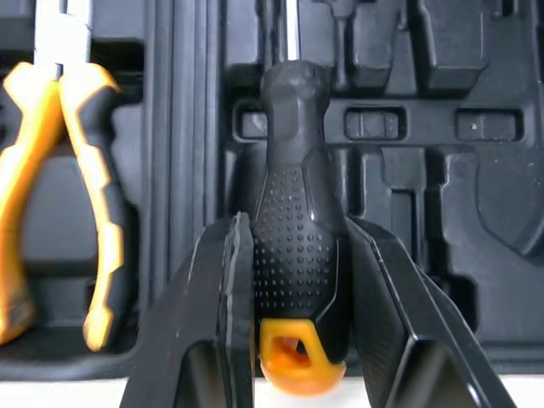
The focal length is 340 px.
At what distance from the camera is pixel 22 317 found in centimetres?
12.0

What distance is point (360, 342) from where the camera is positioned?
0.248ft

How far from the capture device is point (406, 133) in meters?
0.127

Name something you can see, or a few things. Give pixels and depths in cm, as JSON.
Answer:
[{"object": "black-handled screwdriver", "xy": [293, 127], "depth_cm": 9.2}]

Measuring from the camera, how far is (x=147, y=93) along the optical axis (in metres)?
0.118

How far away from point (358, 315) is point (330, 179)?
0.034m

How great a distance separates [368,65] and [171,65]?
0.237 feet

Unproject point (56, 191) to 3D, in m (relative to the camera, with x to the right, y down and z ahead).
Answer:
(-0.079, -0.004, 0.120)

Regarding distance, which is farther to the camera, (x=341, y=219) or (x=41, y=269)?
(x=41, y=269)

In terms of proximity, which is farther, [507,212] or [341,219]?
[507,212]

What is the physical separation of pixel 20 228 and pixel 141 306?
0.179 ft

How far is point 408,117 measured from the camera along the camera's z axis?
0.128 metres

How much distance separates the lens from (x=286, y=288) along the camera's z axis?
79 mm

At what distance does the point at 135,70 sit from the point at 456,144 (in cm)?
12.9

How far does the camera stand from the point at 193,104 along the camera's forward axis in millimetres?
120

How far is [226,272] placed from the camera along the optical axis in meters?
0.065

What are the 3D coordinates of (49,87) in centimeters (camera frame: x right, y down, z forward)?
(-8.3, -4.3, 12.3)
